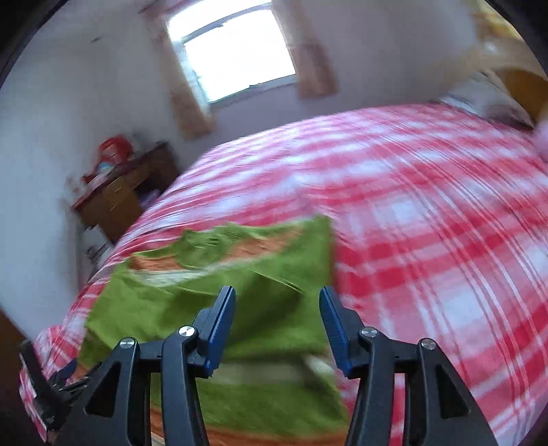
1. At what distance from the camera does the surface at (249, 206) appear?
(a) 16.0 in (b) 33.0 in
a
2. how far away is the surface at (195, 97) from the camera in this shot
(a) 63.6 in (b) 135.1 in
a
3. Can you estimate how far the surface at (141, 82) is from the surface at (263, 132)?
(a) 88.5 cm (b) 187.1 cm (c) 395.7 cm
b
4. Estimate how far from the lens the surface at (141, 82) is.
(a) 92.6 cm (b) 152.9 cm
b
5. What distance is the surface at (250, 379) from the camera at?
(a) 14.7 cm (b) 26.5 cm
a
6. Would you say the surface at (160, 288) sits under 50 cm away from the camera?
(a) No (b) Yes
b
